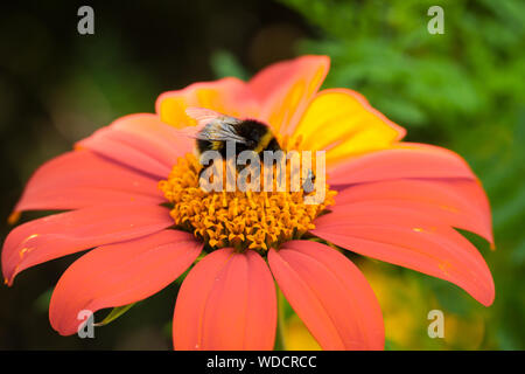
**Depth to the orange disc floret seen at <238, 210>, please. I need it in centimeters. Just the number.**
12.3

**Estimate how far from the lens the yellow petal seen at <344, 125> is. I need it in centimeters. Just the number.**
14.2

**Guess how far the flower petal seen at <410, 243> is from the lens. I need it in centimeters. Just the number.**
11.7

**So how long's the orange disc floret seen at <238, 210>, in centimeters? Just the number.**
2.1

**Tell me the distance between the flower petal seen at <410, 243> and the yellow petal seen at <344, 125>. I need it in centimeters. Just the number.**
3.1

